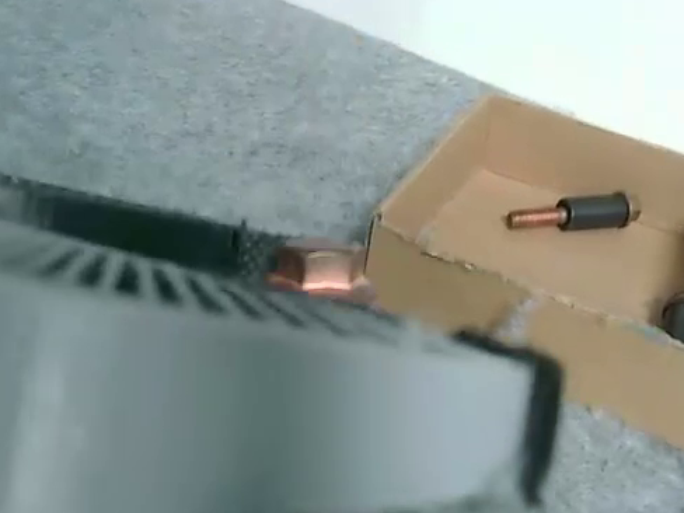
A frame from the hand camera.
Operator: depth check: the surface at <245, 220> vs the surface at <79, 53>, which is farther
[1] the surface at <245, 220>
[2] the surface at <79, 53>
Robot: 2
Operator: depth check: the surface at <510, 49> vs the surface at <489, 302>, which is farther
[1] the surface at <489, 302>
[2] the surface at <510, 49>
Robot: 2
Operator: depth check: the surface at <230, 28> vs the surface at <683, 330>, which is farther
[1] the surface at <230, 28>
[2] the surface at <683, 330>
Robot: 1
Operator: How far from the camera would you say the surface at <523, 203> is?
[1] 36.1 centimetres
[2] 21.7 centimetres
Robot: 1
